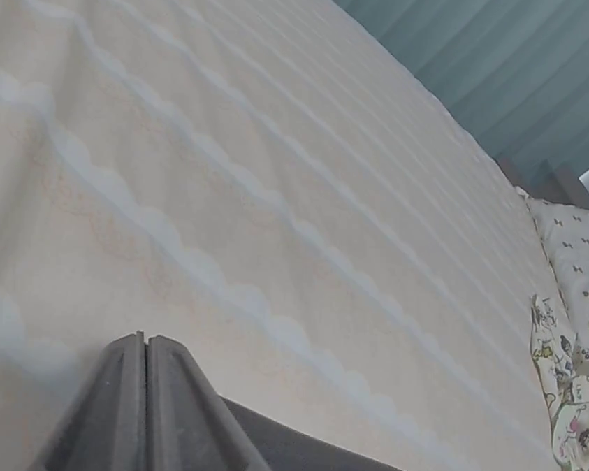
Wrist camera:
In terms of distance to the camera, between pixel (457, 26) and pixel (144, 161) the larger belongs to pixel (457, 26).
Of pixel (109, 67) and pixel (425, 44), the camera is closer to pixel (109, 67).
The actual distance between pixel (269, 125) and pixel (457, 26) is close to 1407 millimetres.
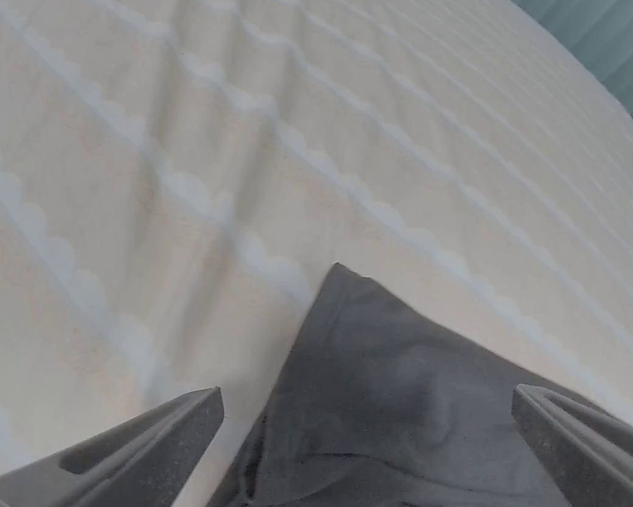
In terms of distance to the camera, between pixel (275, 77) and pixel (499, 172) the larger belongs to pixel (499, 172).
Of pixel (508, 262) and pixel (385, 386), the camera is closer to pixel (385, 386).
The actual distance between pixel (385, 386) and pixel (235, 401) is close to 73 millimetres.
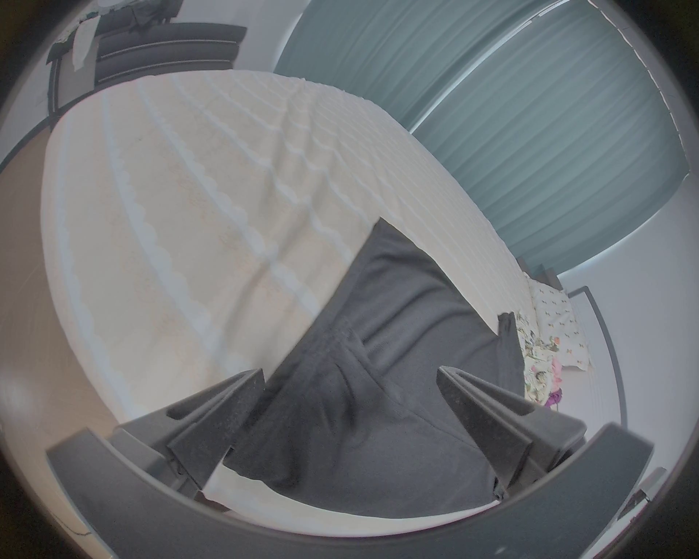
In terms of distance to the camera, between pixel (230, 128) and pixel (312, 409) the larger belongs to pixel (230, 128).
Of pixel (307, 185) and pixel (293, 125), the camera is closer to pixel (307, 185).
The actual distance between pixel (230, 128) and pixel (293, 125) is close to 126 millimetres.
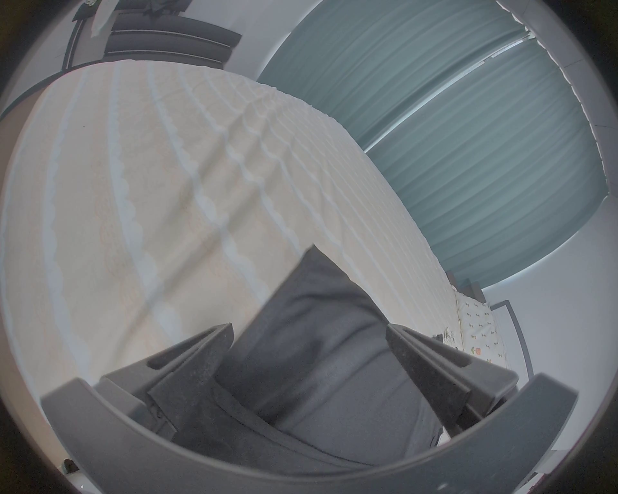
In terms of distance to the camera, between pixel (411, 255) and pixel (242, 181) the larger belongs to pixel (411, 255).
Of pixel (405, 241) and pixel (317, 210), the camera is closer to pixel (317, 210).
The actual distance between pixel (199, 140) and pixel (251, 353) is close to 257 millimetres.
